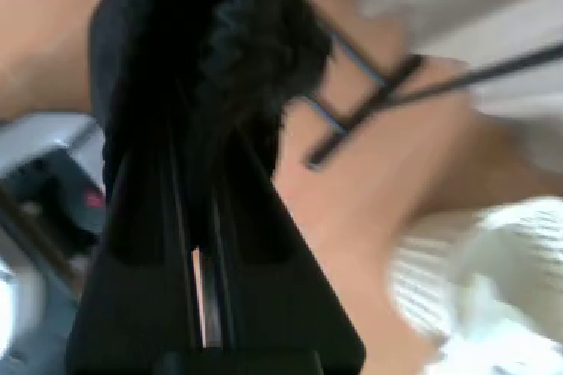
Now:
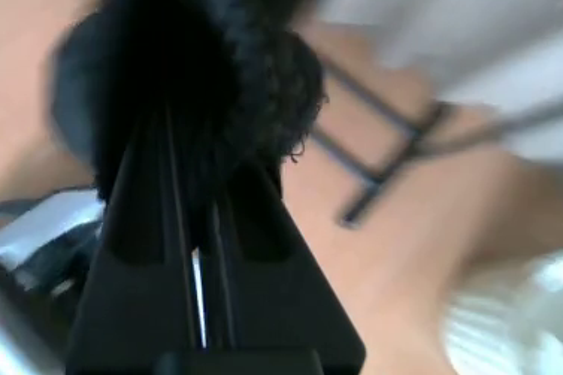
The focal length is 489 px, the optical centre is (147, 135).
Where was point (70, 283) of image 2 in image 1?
[41, 207]
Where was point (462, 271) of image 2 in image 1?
[414, 215]
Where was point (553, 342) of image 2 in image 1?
[486, 282]
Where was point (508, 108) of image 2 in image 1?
[476, 61]
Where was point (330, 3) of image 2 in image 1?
out of view
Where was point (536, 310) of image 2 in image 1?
[475, 253]
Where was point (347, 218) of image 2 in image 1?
[313, 161]
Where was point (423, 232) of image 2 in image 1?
[383, 177]
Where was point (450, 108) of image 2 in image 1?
[422, 60]
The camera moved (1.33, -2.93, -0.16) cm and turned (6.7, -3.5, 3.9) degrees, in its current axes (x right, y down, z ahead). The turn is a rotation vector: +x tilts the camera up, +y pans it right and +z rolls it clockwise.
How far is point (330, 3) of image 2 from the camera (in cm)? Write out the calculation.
In image 1: out of view, so can't triangulate
Depth: about 115.4 cm
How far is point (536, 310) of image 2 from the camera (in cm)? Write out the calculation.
In image 1: (475, 253)
Lens distortion: small
With the camera's turn undone = (475, 253) rotated by (-6.7, 3.5, -3.9) degrees = (543, 297)
Shift in y = 297 - 310 = -13 px
Pixels from centre = 297 - 135 = 162 px
Depth = (focal length * move down - pixels from centre * move ahead) / shift = (489 * (-2.93) - 162 * (-0.16)) / (-13) = (-1432.77 - (-25.92)) / (-13) = -1406.85 / (-13) = 108.2 cm
